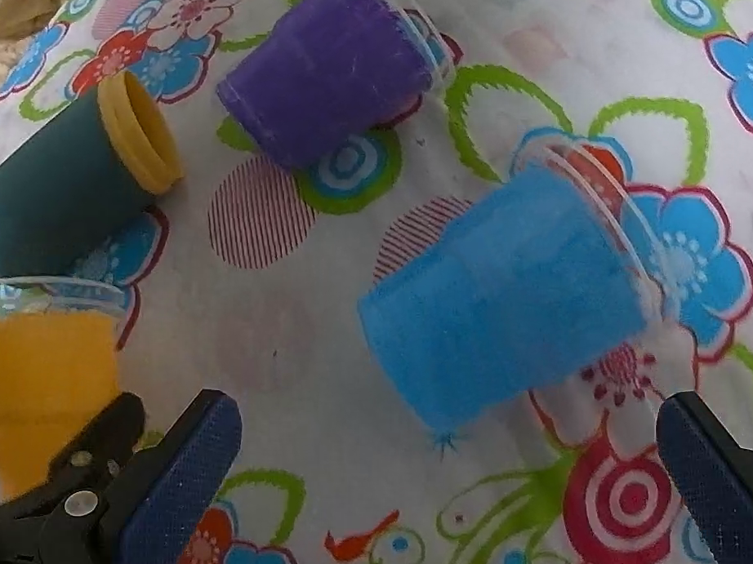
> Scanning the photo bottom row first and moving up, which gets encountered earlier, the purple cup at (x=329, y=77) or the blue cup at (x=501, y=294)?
the blue cup
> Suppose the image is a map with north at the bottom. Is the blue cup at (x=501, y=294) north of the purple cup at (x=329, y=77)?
yes
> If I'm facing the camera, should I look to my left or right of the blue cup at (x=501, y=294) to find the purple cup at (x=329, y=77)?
right
